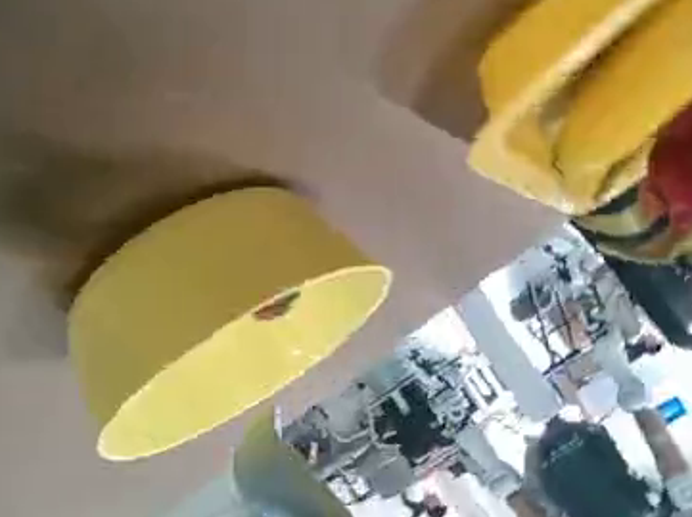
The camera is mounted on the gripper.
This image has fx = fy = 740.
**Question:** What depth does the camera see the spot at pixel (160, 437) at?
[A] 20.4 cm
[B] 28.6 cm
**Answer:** B

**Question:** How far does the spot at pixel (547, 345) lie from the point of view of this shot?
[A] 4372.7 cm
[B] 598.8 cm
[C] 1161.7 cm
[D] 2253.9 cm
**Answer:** B

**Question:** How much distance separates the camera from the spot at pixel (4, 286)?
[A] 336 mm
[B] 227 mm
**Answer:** B

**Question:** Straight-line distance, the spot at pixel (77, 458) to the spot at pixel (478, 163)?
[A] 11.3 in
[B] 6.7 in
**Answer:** A

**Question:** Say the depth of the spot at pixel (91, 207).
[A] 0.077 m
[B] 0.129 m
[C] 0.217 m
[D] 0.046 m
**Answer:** C

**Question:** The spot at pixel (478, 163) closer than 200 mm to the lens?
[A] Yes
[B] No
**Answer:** B

